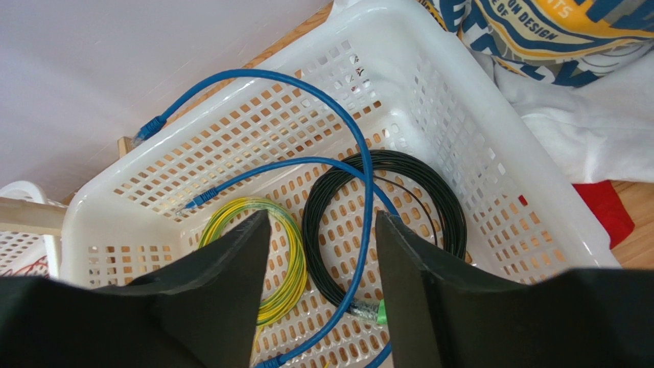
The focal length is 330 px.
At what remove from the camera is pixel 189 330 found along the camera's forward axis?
0.065 meters

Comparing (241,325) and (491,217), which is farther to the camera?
(491,217)

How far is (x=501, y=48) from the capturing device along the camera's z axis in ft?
0.610

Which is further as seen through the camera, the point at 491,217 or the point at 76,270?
the point at 76,270

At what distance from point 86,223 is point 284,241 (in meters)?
0.179

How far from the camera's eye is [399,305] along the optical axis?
0.339 feet

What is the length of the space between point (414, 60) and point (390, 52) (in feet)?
0.078

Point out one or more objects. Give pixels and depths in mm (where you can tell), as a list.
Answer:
- black coil (429, 191): 269 mm
- blue cable (367, 159)
- yellow-green coil (288, 253): 309 mm

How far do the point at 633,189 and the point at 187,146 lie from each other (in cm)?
34.2

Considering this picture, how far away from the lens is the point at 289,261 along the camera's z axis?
0.963ft

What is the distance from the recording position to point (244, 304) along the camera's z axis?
4.19 inches

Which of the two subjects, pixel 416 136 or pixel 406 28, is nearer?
pixel 406 28

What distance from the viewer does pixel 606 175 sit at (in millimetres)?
224

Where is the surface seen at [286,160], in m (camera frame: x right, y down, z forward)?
(-0.034, -0.021, 0.310)

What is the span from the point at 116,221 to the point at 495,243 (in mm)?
330

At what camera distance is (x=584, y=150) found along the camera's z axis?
227 mm

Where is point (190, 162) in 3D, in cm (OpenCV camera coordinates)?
(-11.9, -1.9, 29.7)

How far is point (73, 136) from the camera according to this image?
15.53 inches
